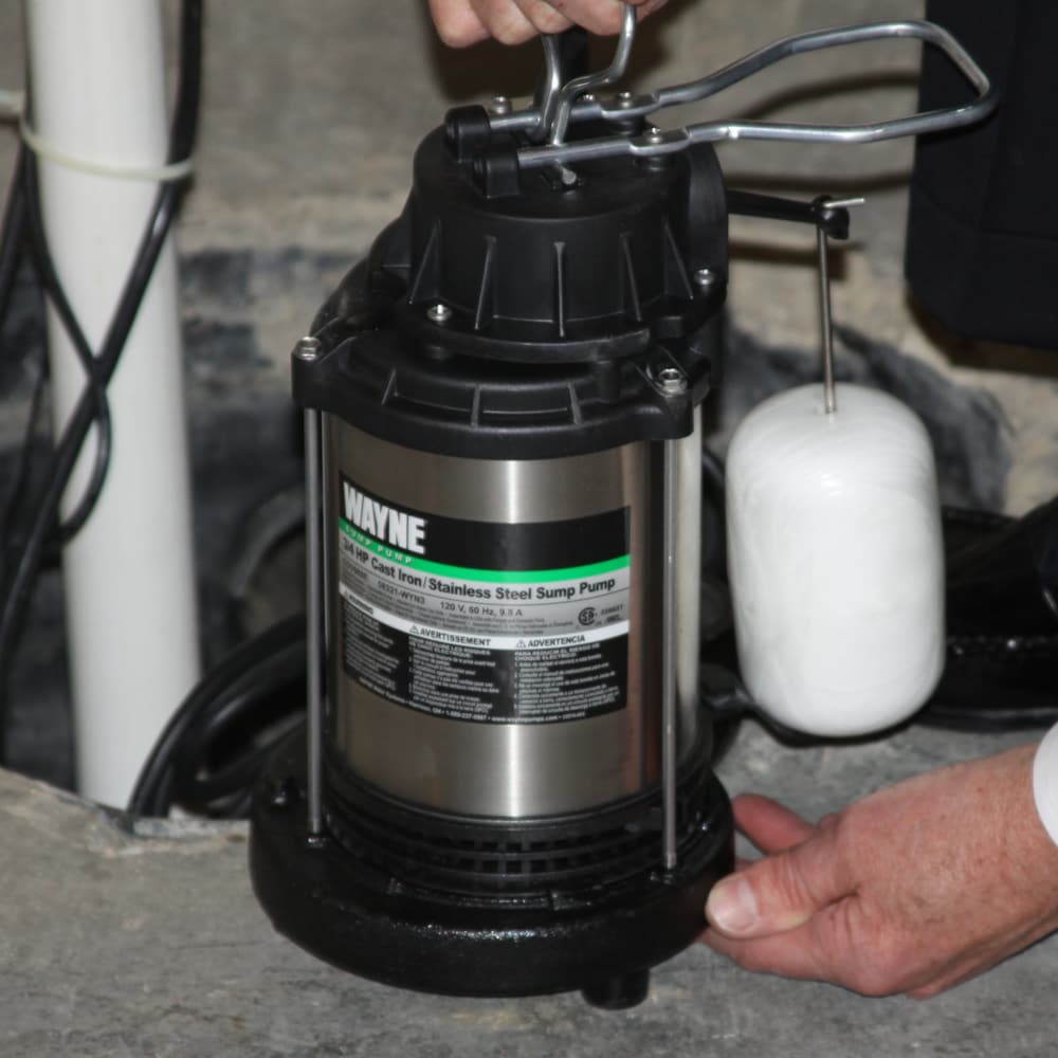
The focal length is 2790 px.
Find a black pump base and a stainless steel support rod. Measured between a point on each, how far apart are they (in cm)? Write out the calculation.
Black pump base: pixel (474, 922), depth ≈ 107.3 cm
Stainless steel support rod: pixel (668, 651), depth ≈ 105.6 cm
Offset across the image ≈ 12.8 cm
Depth offset = 107.3 − 105.6 = 1.7 cm
Distance = √(offset across the image² + depth offset²) = √(12.8² + 1.7²) = 12.9 cm
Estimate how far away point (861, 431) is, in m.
1.125
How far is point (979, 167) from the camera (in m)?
1.247
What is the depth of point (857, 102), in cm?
156.8
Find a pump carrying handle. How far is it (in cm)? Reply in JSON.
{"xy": [723, 79], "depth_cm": 110.3}
